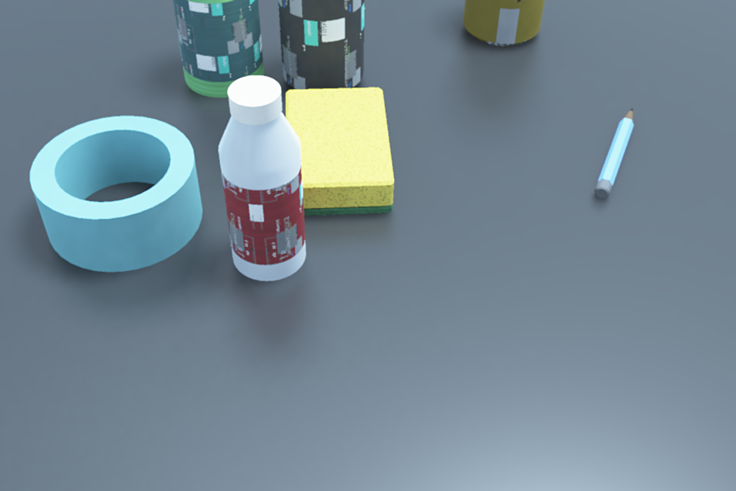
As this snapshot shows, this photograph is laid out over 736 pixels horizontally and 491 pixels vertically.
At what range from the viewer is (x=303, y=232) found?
58.4 centimetres

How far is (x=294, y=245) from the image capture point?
1.886 ft

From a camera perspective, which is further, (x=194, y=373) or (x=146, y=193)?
(x=146, y=193)

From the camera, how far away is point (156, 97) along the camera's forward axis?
0.730m

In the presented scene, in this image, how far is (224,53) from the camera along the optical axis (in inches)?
27.64

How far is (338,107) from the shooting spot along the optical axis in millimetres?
674

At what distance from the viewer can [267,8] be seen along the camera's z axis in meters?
0.832

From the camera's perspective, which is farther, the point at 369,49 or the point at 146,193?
the point at 369,49

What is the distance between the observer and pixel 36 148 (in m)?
0.681

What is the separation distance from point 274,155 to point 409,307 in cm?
13.3

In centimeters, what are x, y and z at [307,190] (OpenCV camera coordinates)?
(-4.1, -3.8, 61.3)

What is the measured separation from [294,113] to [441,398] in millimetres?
258

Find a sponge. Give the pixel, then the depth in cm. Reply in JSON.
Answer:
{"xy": [343, 150], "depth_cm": 63.7}

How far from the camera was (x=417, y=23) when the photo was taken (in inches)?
32.16

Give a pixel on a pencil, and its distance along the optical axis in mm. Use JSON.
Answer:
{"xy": [614, 156], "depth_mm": 667}

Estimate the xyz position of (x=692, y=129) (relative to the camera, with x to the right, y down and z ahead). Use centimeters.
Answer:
(25.8, -9.2, 70.9)

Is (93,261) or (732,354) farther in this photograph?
(93,261)

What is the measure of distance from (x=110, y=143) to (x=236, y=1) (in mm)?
148

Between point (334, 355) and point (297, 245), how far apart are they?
80 millimetres
